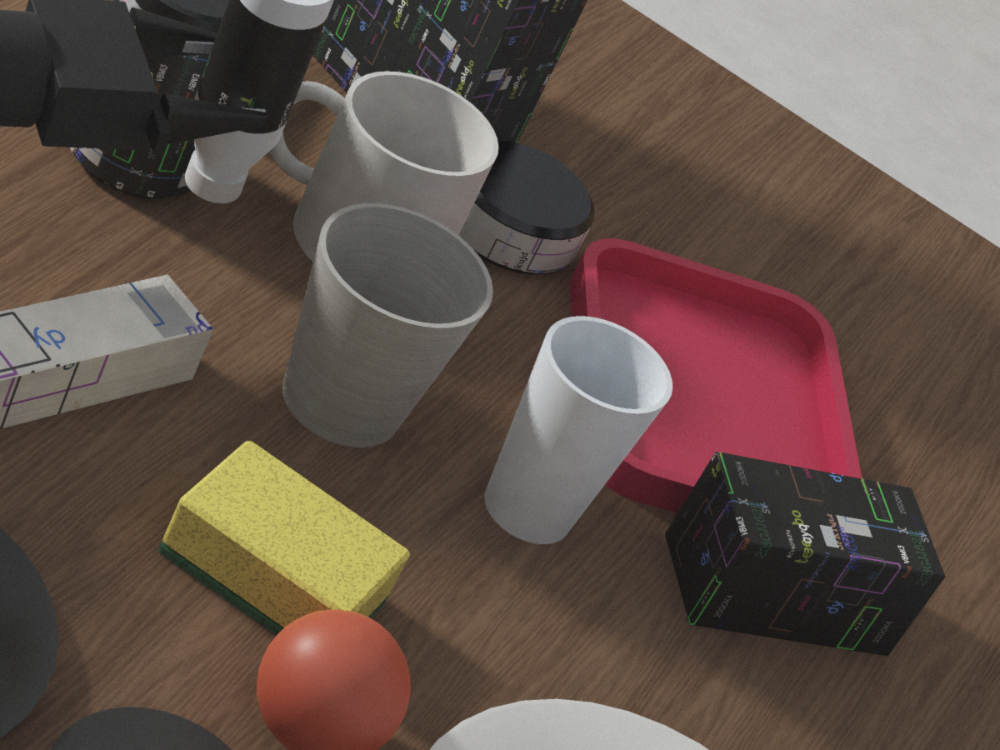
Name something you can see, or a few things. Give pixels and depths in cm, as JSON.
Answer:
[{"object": "mug", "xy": [407, 131], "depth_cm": 138.3}, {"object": "box", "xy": [802, 555], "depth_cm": 122.7}]

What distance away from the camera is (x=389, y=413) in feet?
4.06

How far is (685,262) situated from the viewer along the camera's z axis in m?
1.46

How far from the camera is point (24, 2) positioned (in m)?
1.43

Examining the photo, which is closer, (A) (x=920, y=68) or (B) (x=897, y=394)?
(B) (x=897, y=394)

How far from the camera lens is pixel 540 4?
1.38 metres

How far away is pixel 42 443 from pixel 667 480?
1.086 ft

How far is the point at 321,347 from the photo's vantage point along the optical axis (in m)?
1.21

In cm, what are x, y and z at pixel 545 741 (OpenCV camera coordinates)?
(2.1, 16.7, 113.0)

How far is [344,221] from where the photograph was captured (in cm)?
123.2

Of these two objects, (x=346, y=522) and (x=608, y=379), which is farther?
(x=608, y=379)

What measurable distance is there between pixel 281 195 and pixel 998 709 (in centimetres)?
48.0

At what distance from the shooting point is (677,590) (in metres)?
1.27

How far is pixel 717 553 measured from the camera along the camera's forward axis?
1235mm

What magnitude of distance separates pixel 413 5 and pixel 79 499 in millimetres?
414

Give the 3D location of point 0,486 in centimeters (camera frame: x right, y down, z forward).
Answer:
(-22.9, 5.1, 113.7)

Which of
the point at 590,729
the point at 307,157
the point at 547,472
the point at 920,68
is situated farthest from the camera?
the point at 920,68

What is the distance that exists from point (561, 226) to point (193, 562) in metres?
0.36
